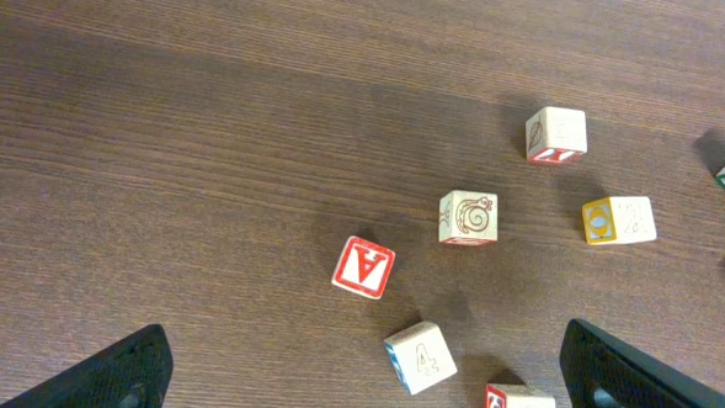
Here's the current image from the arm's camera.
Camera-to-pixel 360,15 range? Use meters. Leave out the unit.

0.319

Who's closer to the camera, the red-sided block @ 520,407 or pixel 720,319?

red-sided block @ 520,407

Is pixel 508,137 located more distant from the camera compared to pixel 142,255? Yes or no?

yes

